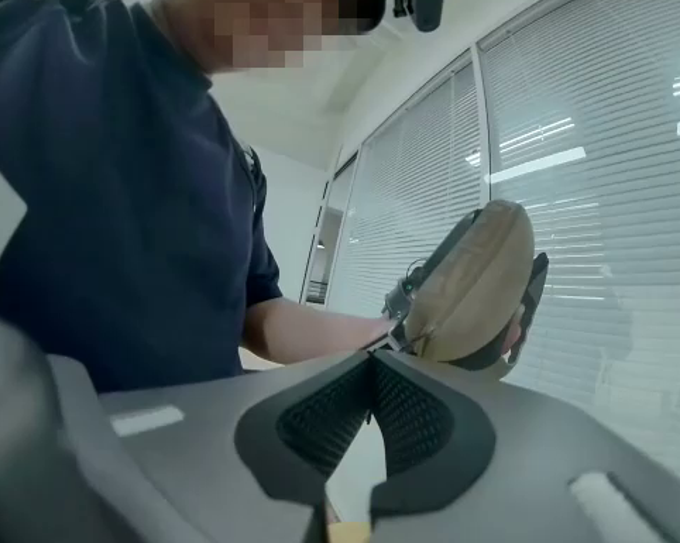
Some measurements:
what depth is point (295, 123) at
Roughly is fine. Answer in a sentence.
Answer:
In camera coordinates, point (295, 123) has a depth of 2.47 m.
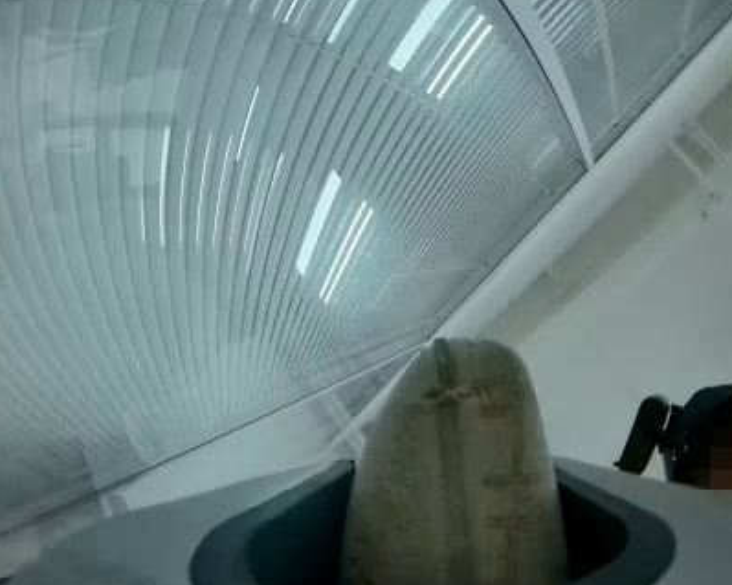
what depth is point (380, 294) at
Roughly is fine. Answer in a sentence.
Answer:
In camera coordinates, point (380, 294) has a depth of 0.76 m.
